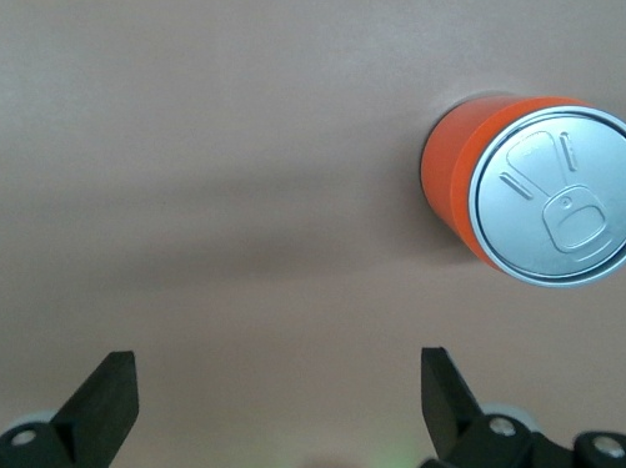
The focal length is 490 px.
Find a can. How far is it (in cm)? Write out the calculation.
Location: (542, 184)
Edge pixels: (539, 97), (539, 283)
Apparent span = 283 - 97 = 186 px
True span ≈ 17.2 cm
Distance = focal length * true span / apparent span = 490 * 17.2 / 186 = 45.3 cm
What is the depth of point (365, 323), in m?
0.67
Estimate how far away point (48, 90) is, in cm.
63.6
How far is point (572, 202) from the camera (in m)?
0.43
